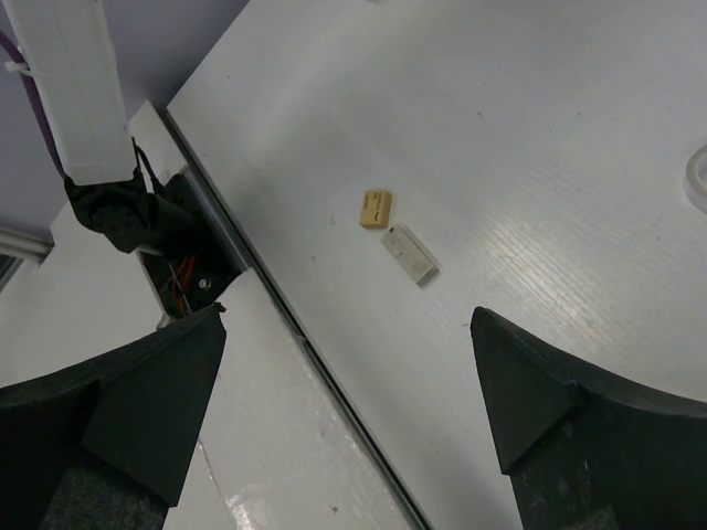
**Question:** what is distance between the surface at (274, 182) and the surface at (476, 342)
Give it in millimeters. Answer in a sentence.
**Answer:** In the real scene, the surface at (274, 182) and the surface at (476, 342) are separated by 372 mm, point to point.

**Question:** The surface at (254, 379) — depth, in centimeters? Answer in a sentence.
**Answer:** The distance between the lens and the surface at (254, 379) is 40.0 cm.

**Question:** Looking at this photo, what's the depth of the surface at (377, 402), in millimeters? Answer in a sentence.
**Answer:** Relative to the camera, the surface at (377, 402) sits at a depth of 337 mm.

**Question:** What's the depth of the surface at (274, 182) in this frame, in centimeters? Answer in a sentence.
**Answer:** In this image, the depth of the surface at (274, 182) is roughly 47.2 cm.

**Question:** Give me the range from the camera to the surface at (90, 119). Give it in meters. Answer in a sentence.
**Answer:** The estimated depth of the surface at (90, 119) from the camera is 0.331 m.

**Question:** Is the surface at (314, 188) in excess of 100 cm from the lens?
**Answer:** No

